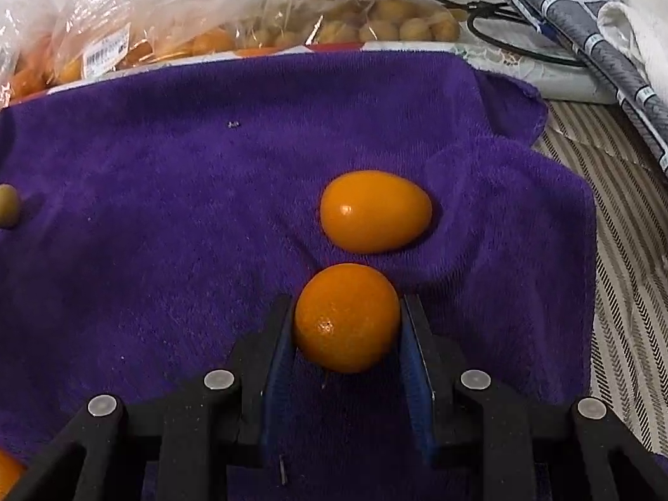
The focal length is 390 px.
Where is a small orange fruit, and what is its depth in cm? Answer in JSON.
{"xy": [347, 308], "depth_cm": 10.1}
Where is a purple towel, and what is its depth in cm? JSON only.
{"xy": [172, 190], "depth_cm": 18.4}
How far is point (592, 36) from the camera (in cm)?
16.5
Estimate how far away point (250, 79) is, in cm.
20.3
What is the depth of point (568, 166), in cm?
18.5
